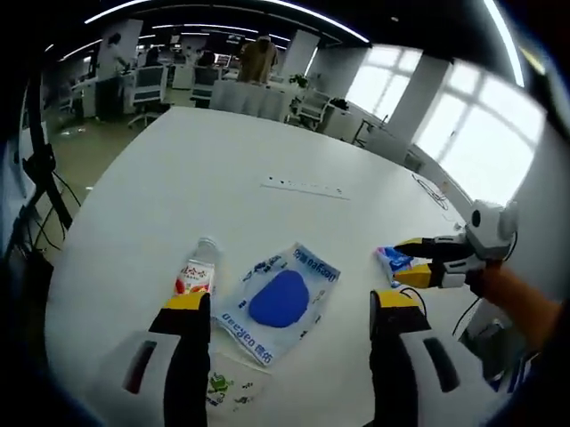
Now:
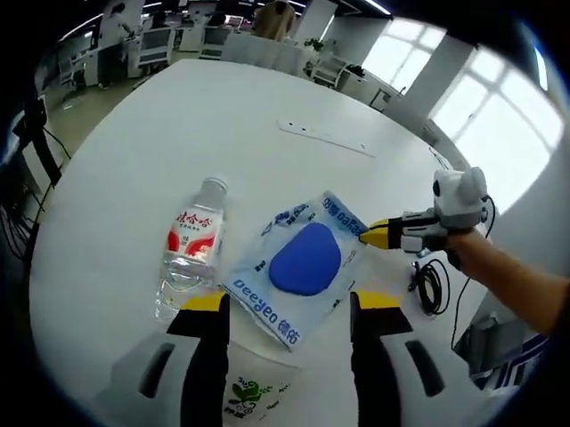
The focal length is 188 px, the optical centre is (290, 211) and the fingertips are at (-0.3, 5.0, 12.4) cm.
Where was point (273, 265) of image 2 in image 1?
[252, 304]
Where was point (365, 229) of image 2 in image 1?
[333, 270]
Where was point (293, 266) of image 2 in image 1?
[268, 304]
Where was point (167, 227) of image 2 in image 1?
[174, 277]
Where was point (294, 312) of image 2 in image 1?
[268, 339]
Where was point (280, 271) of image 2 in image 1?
[257, 308]
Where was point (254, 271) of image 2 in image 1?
[237, 308]
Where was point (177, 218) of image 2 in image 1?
[181, 270]
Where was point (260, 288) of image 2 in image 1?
[242, 320]
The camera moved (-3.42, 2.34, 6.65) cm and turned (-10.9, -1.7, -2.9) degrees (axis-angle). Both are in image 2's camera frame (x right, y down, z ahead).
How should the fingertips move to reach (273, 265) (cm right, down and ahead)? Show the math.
Same point in image 1: (252, 304)
Lens distortion: too large to triangulate
Estimated depth: about 20.4 cm
Right of the camera = (x - centre x) * depth / focal length = (273 - 290) * 20.4 / 188 = -1.8 cm
Down from the camera = (y - centre y) * depth / focal length = (265 - 211) * 20.4 / 188 = 5.9 cm
Offset = (right, down, depth) - fingertips = (-1.8, 5.9, 20.4) - (-0.3, 5.0, 12.4) = (-1.5, 0.9, 8.0) cm
Between the fingers? no
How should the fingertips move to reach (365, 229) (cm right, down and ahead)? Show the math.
Same point in image 1: (333, 270)
Lens distortion: too large to triangulate
Estimated depth: about 26.5 cm
Right of the camera: about 11.3 cm
Down from the camera: about 2.6 cm
Offset = (right, down, depth) - fingertips = (11.3, 2.6, 26.5) - (-0.3, 5.0, 12.4) = (11.6, -2.4, 14.1) cm
Between the fingers? no
